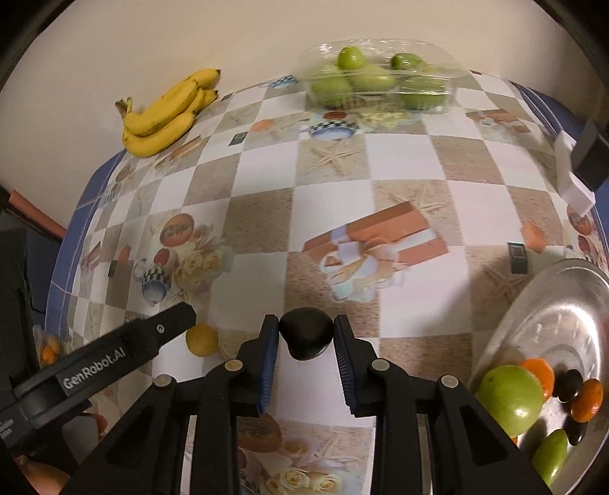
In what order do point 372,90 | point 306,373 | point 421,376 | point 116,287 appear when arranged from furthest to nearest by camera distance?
point 116,287, point 372,90, point 306,373, point 421,376

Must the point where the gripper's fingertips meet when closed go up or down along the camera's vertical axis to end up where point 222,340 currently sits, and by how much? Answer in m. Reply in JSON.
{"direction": "down", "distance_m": 0.025}

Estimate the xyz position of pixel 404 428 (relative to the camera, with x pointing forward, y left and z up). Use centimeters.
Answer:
(4.8, -2.8, -4.6)

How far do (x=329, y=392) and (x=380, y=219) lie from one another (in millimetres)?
127

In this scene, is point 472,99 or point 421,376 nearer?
point 421,376

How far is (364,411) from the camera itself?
6.6 cm

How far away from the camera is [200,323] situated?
0.161m

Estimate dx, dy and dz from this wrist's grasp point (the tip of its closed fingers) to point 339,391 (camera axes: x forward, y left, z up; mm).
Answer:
(4, -22, -47)

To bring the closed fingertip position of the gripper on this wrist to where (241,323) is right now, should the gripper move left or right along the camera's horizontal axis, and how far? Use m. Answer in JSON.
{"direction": "left", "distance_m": 0.048}

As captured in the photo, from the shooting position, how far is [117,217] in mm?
284

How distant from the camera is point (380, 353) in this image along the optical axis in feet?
0.442

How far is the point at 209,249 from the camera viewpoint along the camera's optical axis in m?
0.200

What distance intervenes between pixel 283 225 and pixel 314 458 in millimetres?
179

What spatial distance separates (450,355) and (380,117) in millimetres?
231

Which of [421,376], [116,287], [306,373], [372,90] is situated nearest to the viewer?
[421,376]

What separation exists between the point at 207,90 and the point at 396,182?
364 mm

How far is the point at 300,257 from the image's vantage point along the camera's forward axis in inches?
6.79

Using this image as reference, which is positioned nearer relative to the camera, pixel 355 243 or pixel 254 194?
pixel 355 243

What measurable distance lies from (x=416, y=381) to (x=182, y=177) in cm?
30.9

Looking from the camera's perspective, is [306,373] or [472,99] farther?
[472,99]

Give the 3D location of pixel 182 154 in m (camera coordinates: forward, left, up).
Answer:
(0.280, 0.176, 0.157)

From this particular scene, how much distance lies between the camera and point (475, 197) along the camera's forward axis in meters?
0.149

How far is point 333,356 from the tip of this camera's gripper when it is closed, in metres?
0.034

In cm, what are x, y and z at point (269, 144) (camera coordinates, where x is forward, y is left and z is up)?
(22.8, 3.7, 12.7)

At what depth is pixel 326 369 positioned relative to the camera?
0.140 meters

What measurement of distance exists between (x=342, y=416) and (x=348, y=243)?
0.120 metres

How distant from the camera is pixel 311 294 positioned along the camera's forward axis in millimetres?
160
